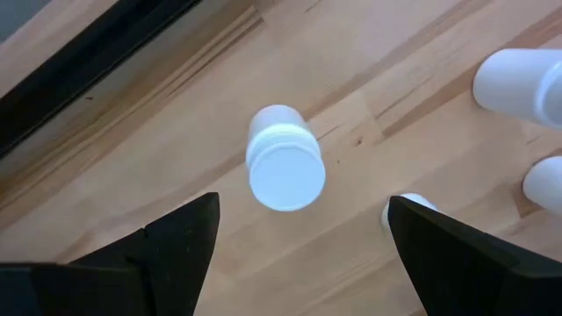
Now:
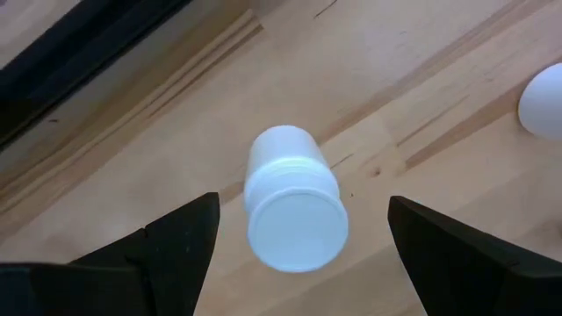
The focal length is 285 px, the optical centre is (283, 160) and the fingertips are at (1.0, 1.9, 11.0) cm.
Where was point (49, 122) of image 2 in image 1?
[85, 99]
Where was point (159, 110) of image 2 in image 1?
[174, 92]
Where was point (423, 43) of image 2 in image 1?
[395, 33]
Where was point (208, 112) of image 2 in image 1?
[215, 93]
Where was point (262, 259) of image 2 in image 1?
[261, 201]
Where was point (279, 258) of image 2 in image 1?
[274, 198]
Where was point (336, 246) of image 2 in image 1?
[315, 190]
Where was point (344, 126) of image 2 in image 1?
[329, 103]
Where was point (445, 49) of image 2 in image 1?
[413, 37]
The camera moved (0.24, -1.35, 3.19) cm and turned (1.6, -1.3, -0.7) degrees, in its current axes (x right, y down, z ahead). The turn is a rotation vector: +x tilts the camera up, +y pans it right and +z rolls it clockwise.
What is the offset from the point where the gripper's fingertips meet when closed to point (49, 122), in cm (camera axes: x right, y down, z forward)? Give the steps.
Match in image 1: (85, 99)
Lens distortion: small
Corrected for the turn = (85, 99) rotated by (-1.6, 1.3, 0.7) degrees = (96, 106)
Shift in x = 96 - 49 = 47 px
Pixels from centre = 96 - 283 = -187 px
Depth = (focal length * move right - pixels from centre * move ahead) / shift = (285 * 0.24 - (-187) * 3.19) / 47 = (68.4 - (-596.53)) / 47 = 664.93 / 47 = 14.1 cm
Right of the camera = (x - centre x) * depth / focal length = (49 - 283) * 14.1 / 285 = -11.6 cm
Down from the camera = (y - centre y) * depth / focal length = (122 - 160) * 14.1 / 285 = -1.9 cm
Offset = (right, down, depth) - fingertips = (-11.6, -1.9, 14.1) - (1.0, 1.9, 11.0) = (-12.6, -3.8, 3.1) cm
Between the fingers? no
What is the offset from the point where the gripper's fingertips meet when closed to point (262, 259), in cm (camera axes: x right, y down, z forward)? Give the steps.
Match in image 1: (261, 201)
Lens distortion: small
Corrected for the turn = (261, 201) rotated by (-1.6, 1.3, 0.7) degrees = (267, 209)
Shift in y = 209 - 259 = -50 px
Pixels from centre = 209 - 160 = 49 px
Depth = (focal length * move down - pixels from centre * move ahead) / shift = (285 * (-1.35) - 49 * 3.19) / (-50) = (-384.75 - 156.31) / (-50) = -541.06 / (-50) = 10.8 cm
Right of the camera = (x - centre x) * depth / focal length = (262 - 283) * 10.8 / 285 = -0.8 cm
Down from the camera = (y - centre y) * depth / focal length = (259 - 160) * 10.8 / 285 = 3.8 cm
Offset = (right, down, depth) - fingertips = (-0.8, 3.8, 10.8) - (1.0, 1.9, 11.0) = (-1.8, 1.9, -0.2) cm
Between the fingers? maybe
